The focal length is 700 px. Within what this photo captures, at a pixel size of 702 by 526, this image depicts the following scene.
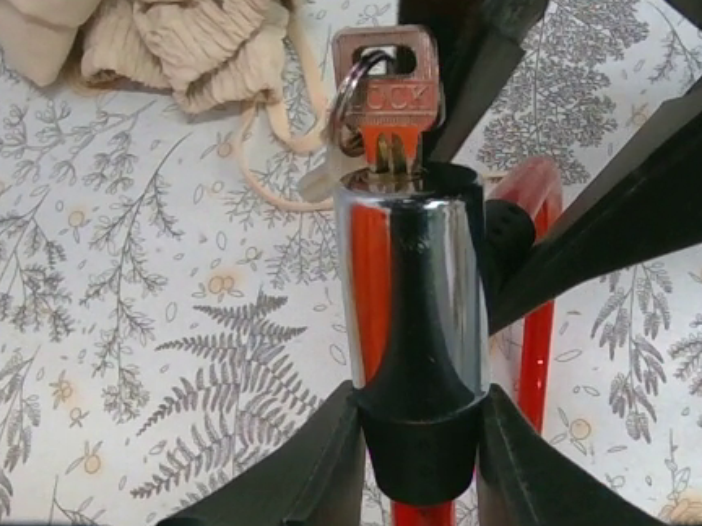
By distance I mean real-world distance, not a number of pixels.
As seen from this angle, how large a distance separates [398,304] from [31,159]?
36.9cm

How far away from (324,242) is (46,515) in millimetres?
189

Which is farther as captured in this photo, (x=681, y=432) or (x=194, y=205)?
(x=194, y=205)

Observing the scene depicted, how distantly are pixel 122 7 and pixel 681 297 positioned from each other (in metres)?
0.34

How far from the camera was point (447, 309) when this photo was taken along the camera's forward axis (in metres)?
0.11

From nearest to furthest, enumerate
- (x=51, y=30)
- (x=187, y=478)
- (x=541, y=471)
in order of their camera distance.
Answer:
(x=541, y=471) → (x=187, y=478) → (x=51, y=30)

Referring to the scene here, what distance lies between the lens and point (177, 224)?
38.9 cm

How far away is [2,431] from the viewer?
36.9 cm

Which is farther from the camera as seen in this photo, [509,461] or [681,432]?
[681,432]

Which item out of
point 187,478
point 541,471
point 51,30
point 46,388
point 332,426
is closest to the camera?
point 541,471

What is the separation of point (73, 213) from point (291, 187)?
4.85 inches

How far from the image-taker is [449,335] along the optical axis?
115mm

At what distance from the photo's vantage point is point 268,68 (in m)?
0.38

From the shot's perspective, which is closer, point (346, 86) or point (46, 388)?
point (346, 86)

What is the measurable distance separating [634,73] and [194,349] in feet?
0.89

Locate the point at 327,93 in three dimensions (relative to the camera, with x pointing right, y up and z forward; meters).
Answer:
(-0.012, 0.093, 0.394)

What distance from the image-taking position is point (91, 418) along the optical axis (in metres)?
0.36

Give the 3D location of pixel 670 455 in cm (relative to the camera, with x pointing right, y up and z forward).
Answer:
(14.4, -8.7, 29.5)

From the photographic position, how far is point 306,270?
36.4 cm

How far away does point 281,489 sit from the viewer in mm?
89

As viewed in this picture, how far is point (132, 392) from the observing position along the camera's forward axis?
36.1cm

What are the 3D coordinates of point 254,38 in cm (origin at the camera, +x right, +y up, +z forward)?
(-4.9, 11.8, 38.4)

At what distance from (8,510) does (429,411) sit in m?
0.31
